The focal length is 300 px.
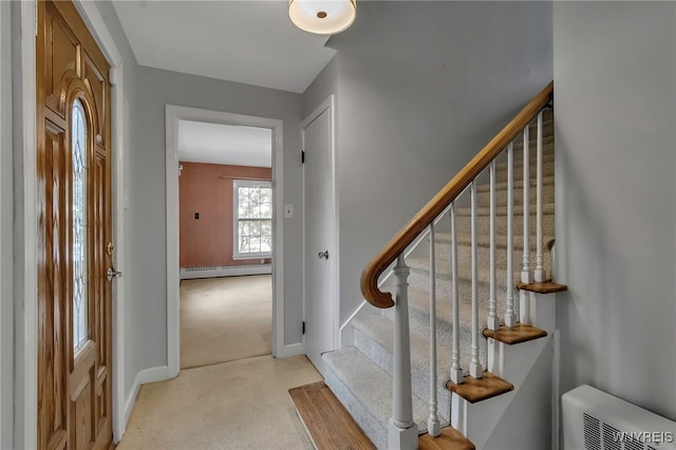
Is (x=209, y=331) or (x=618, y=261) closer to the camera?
(x=618, y=261)

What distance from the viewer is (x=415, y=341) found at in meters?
1.67

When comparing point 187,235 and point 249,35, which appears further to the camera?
point 187,235

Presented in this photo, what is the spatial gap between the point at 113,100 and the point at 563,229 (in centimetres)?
232

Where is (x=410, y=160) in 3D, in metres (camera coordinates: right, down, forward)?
(0.57, -0.51, 2.34)

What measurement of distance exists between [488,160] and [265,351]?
239cm

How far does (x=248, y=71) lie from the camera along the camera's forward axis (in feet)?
7.65

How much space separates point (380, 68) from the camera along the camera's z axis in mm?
2223

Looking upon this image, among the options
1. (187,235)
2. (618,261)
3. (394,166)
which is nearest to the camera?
(618,261)

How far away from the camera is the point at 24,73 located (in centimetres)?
76

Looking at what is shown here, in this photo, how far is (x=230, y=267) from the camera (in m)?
6.34

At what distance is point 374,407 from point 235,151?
15.5 feet

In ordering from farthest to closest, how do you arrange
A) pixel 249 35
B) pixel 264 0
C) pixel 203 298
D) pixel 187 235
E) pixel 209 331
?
1. pixel 187 235
2. pixel 203 298
3. pixel 209 331
4. pixel 249 35
5. pixel 264 0

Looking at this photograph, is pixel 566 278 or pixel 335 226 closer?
pixel 566 278

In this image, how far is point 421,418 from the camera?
1305 millimetres

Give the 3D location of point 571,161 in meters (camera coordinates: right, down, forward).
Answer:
(1.01, -0.27, 1.29)

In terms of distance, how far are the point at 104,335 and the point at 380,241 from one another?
1.71 metres

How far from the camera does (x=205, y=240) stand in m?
6.11

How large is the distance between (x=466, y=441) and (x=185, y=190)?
6.12m

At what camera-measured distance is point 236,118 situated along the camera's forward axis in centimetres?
248

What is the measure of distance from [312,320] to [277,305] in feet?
1.08

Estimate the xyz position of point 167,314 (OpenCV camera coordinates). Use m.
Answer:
(-1.29, 0.67, 2.26)

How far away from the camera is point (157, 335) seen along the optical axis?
7.34ft
